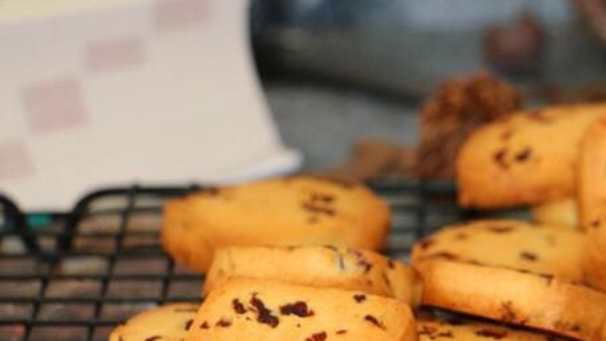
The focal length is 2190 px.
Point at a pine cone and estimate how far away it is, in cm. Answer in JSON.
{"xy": [458, 120], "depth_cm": 60.4}
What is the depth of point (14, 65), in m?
0.57
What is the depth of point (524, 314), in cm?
45.0
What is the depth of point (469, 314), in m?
0.46
